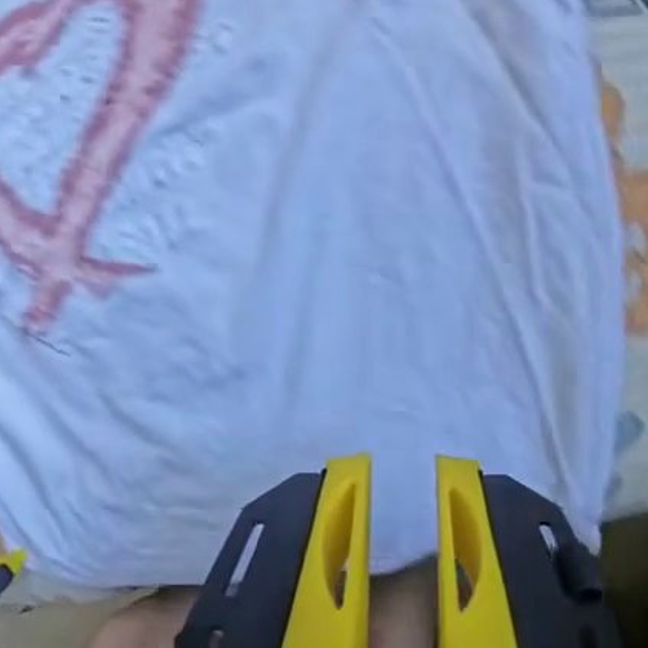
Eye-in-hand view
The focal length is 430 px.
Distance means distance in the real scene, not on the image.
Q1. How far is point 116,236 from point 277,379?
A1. 0.152 metres

